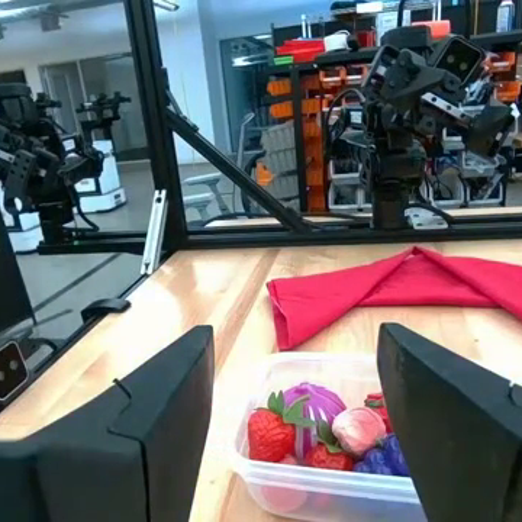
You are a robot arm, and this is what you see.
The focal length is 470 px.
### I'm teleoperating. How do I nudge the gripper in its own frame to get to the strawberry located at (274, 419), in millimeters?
Shift 5mm right, 141mm down and 145mm forward.

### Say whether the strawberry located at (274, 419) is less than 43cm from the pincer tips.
Yep

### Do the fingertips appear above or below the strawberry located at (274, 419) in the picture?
The fingertips appear above the strawberry located at (274, 419) in the picture.

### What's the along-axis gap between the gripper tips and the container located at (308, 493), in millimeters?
That'd be 103mm.

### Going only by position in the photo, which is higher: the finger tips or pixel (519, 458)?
In the photo, the finger tips appear higher than pixel (519, 458).

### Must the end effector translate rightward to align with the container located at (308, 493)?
Yep

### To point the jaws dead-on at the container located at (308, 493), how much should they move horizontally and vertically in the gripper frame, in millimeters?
Go 22mm right and 158mm down.

